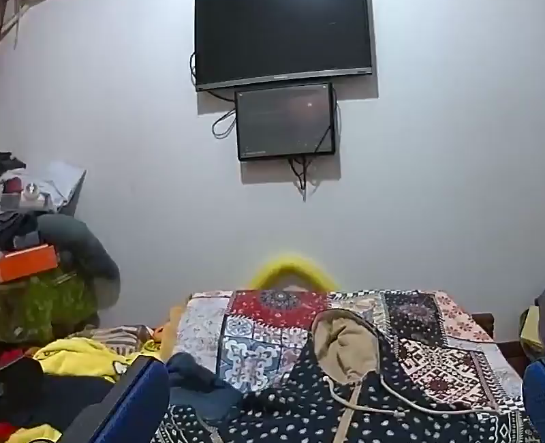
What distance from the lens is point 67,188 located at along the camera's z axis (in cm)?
173.5

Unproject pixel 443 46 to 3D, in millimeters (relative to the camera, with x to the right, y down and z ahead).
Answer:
(646, -707, 1450)

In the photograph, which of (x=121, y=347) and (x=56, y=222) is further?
(x=56, y=222)

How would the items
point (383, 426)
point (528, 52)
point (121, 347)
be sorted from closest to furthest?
point (383, 426) → point (121, 347) → point (528, 52)

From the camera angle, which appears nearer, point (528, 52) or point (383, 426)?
point (383, 426)

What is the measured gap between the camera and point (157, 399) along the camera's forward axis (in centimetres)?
11.1

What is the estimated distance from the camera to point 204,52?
61.79 inches

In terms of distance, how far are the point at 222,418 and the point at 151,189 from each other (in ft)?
4.214

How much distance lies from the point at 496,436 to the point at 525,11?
166.2cm

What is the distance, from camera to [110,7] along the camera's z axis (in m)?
1.678

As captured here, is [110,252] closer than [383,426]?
No

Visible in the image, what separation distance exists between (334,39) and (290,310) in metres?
1.045

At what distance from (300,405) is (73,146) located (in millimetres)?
1679

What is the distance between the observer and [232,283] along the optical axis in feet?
5.753

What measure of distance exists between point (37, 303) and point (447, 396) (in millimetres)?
1491

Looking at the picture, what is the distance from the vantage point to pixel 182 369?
0.750 m

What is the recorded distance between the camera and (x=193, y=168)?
171.2cm

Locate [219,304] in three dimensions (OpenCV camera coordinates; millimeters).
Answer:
(-129, 193, 975)

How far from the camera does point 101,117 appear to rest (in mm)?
1756

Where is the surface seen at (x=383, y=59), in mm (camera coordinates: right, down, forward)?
(411, -637, 1506)

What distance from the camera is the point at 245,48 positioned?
5.046 ft

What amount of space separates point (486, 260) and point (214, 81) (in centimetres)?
131.3

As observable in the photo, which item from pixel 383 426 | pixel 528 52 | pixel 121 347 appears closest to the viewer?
pixel 383 426
